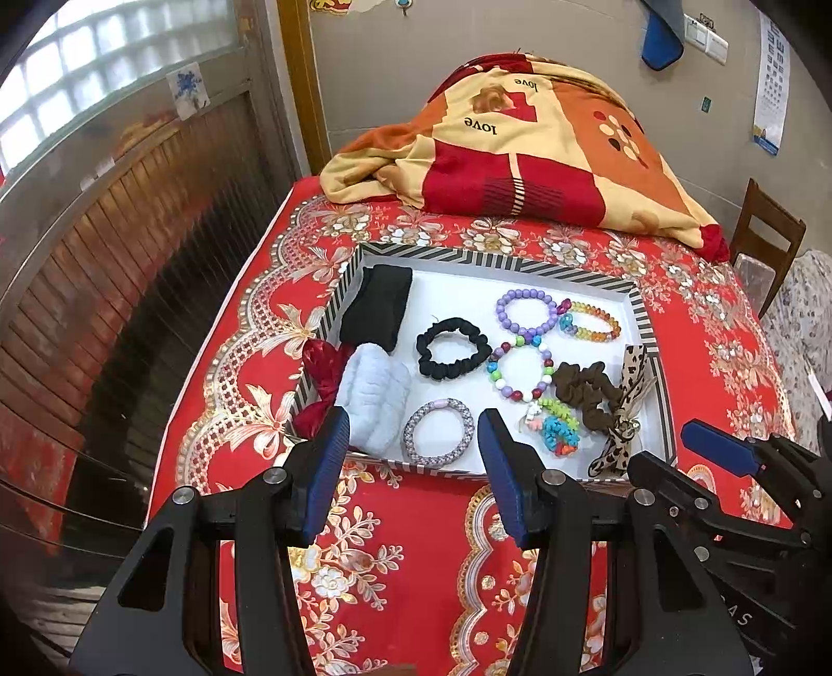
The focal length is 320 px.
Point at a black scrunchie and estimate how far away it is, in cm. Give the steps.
Pixel: (460, 367)
Endpoints: (418, 360), (485, 336)
Span in pixels = √((485 − 418)² + (360 − 336)²) = 71 px
Physical span ≈ 6.7 cm
Depth = focal length × physical span ÷ span in pixels = 320 × 6.7 ÷ 71 = 30.2 cm
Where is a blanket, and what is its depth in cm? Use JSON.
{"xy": [518, 134], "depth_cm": 42.7}
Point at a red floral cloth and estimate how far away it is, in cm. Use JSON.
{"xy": [431, 590], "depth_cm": 18.6}
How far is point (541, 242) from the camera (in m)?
0.399
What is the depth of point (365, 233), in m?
0.413
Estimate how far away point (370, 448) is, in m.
0.222
